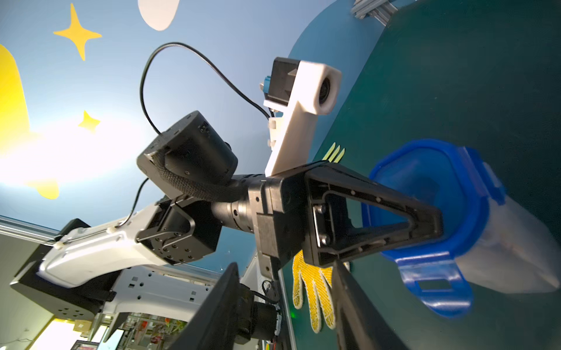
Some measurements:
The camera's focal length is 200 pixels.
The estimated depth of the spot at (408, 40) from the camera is 43.1 cm.
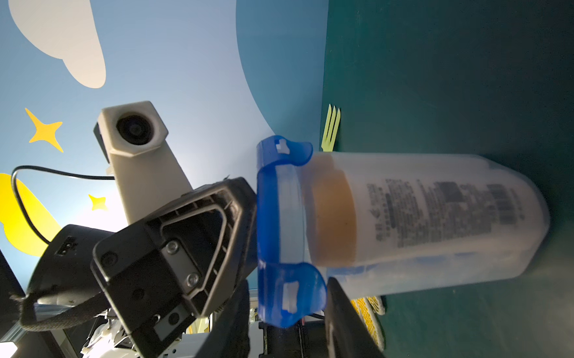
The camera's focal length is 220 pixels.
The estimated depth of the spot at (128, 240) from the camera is 12.3 cm.
